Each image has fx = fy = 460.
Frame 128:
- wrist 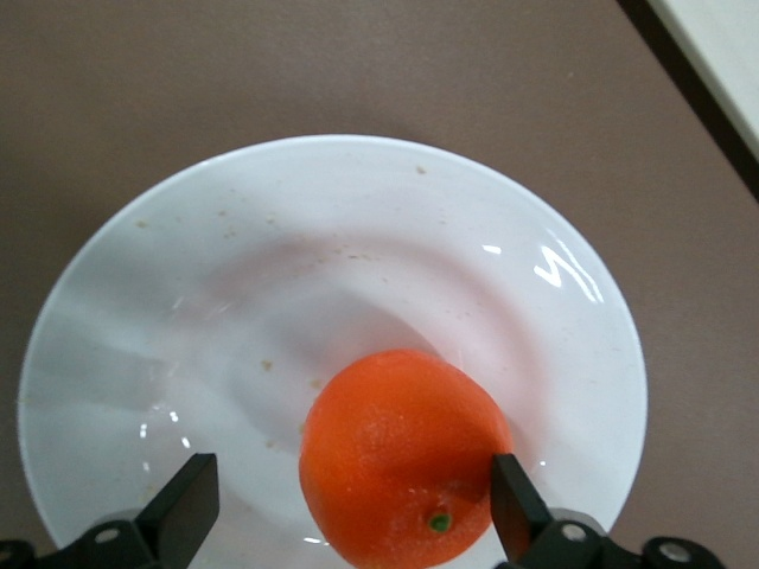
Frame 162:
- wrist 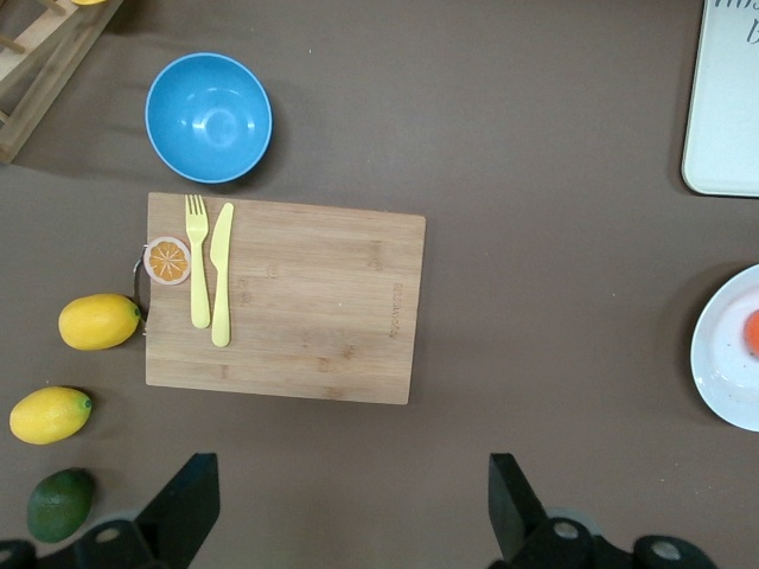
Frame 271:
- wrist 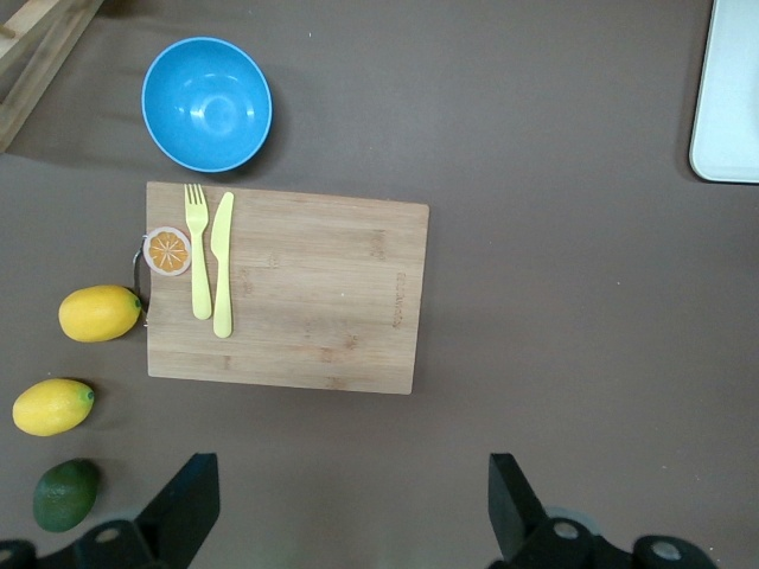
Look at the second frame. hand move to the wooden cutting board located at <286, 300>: Left: 10.8 centimetres, up: 1.4 centimetres, forward: 39.7 centimetres.
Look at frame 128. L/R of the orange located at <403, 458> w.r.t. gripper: Right.
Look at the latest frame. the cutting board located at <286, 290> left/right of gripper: Left.
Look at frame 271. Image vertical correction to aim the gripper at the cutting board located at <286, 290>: Up.
